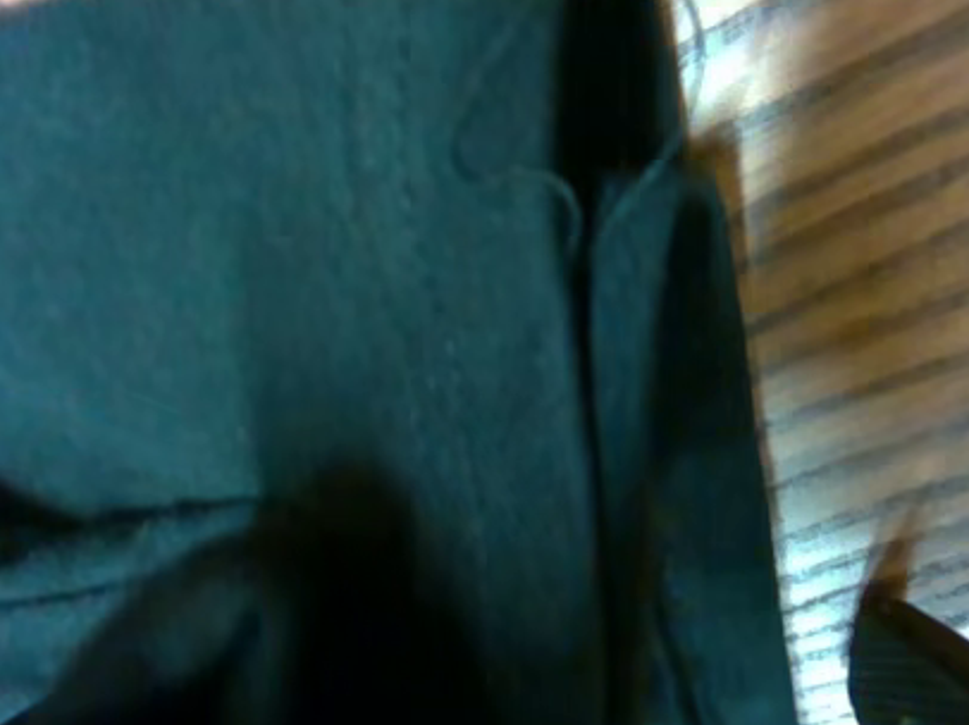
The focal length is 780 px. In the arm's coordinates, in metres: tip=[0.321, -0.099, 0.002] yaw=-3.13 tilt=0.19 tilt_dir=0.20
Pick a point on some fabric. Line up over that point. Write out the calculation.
Fabric: pixel (177, 289)
Where the gripper would land: (554, 640)
Gap right in the picture ≈ -0.041 m
Gap up in the picture ≈ 0.043 m
Picture right, in the arm's axes = (cos(yaw), sin(yaw)) = (cos(-3.13), sin(-3.13)) = (-1.000, -0.012)
Picture up, in the arm's axes = (-sin(yaw), cos(yaw)) = (0.012, -1.000)
Move = gap right · picture right + gap up · picture up = -0.041 · (-1.000, -0.012) + 0.043 · (0.012, -1.000) = (0.042, -0.043) m
Goal = tip + move = (0.321, -0.099) + (0.042, -0.043) = (0.363, -0.142) m
Length of the move = √(0.042² + (-0.043)²) = 0.060 m
Lined up to begin with (within 0.02 m)? 0.060 ≥ 0.02, so no
